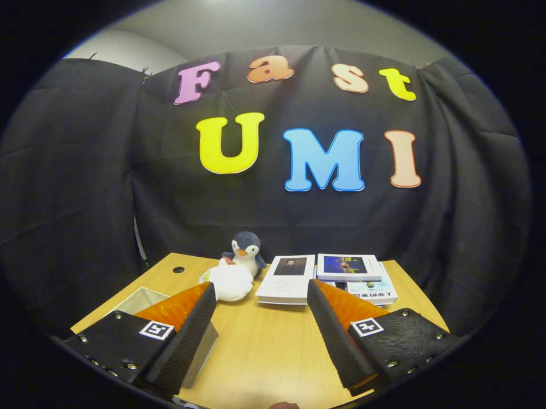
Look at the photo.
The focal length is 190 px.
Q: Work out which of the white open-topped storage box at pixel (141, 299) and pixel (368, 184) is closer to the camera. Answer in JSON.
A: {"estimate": "white open-topped storage box at pixel (141, 299)"}
